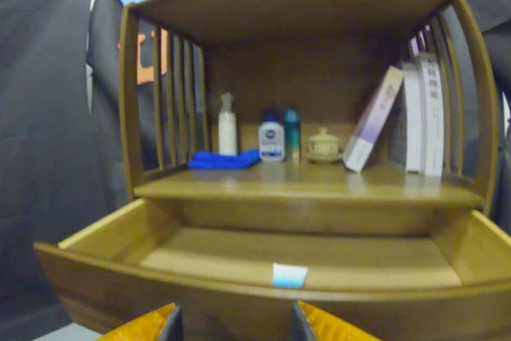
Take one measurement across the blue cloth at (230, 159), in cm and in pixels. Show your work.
Physical span: about 16.2 cm
Opposite edges: (189, 161), (260, 159)
Apparent span = sqrt((260 - 189)^2 + (161 - 159)^2) = 71 px
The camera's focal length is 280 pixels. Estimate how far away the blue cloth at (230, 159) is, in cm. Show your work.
Depth = focal length * physical span / apparent span = 280 * 16.2 / 71 = 63.9 cm
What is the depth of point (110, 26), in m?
0.93
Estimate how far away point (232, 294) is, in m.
0.16
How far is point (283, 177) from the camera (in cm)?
48.3
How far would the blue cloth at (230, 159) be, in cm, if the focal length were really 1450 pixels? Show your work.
Depth = focal length * physical span / apparent span = 1450 * 16.2 / 71 = 330.8 cm
